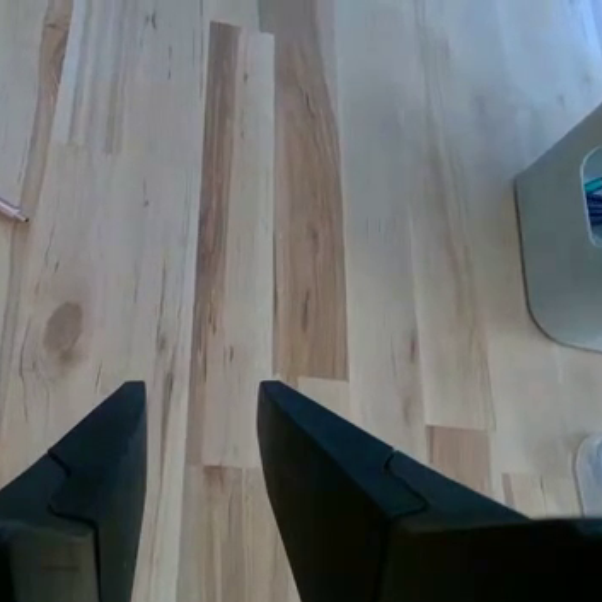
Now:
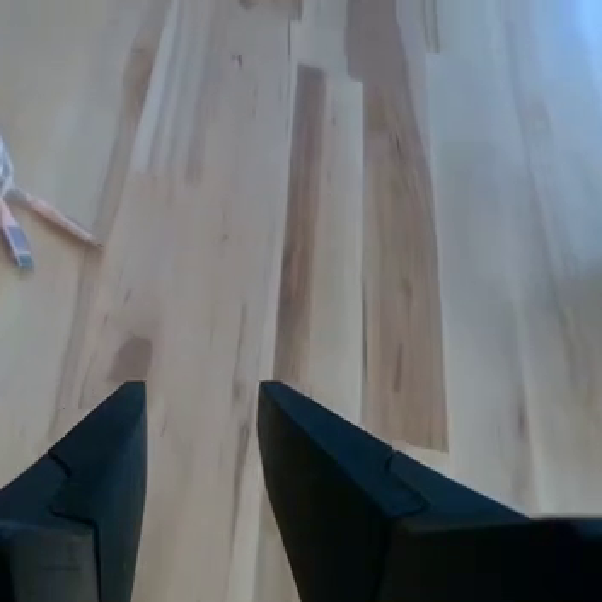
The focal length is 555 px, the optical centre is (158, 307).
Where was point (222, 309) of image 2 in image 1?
[144, 270]
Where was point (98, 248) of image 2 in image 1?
[25, 222]
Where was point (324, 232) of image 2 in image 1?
[237, 190]
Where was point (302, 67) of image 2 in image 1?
[214, 23]
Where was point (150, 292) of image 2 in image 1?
[78, 260]
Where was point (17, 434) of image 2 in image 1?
out of view
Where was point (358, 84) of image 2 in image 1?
[270, 36]
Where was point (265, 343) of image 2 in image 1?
[184, 299]
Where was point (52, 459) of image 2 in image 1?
on the gripper
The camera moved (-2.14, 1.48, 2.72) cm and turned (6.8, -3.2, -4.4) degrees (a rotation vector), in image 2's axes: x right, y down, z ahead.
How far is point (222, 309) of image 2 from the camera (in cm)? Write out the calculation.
Match in image 1: (144, 270)
Lens distortion: small
Corrected for the turn = (144, 270) rotated by (-6.8, 3.2, 4.4) degrees = (175, 336)
Disparity in x = 175 - 222 = -47 px
Pixels from centre = 175 - 158 = 17 px
Depth = (focal length * move right - pixels from centre * move ahead) / disparity = (555 * (-2.14) - 17 * 2.72) / (-47) = (-1187.7 - 46.24) / (-47) = -1233.94 / (-47) = 26.3 cm
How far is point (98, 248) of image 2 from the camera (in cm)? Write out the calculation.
Match in image 1: (25, 222)
Lens distortion: small
Corrected for the turn = (25, 222) rotated by (-6.8, 3.2, 4.4) degrees = (63, 281)
Disparity in x = 63 - 98 = -35 px
Pixels from centre = 63 - 158 = -95 px
Depth = (focal length * move right - pixels from centre * move ahead) / disparity = (555 * (-2.14) - (-95) * 2.72) / (-35) = (-1187.7 - (-258.4)) / (-35) = -929.3 / (-35) = 26.6 cm
